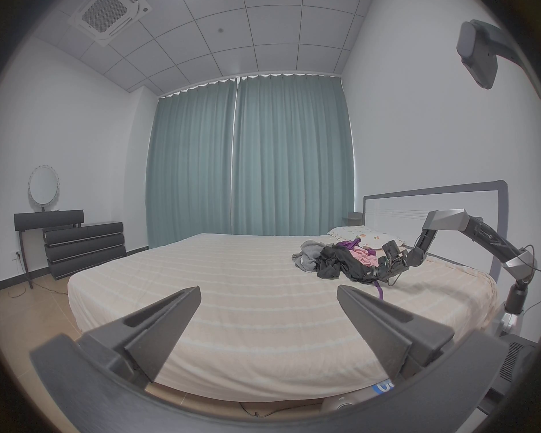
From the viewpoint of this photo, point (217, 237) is 150.5 cm away.
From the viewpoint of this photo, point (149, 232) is 213.8 cm away.
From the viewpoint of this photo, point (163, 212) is 209.7 cm away.
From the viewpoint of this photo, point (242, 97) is 189.2 cm away.
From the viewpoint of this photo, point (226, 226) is 202.7 cm away.
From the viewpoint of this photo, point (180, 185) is 204.6 cm away.
